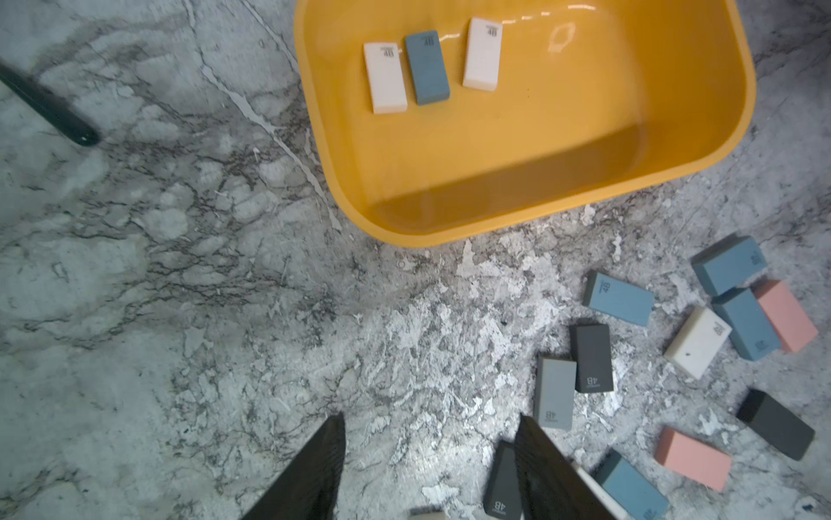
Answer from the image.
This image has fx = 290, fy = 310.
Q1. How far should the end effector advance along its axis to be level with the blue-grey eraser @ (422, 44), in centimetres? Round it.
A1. Roughly 19 cm

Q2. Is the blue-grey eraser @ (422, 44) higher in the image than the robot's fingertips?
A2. Yes

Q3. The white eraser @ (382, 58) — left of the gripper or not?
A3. Yes

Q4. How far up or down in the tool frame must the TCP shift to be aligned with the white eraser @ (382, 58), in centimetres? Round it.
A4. Up by 12 cm

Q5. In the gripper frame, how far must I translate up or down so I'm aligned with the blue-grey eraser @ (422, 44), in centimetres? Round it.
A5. Up by 13 cm

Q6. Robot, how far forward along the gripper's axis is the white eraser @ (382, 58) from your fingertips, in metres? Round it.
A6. Roughly 0.18 m

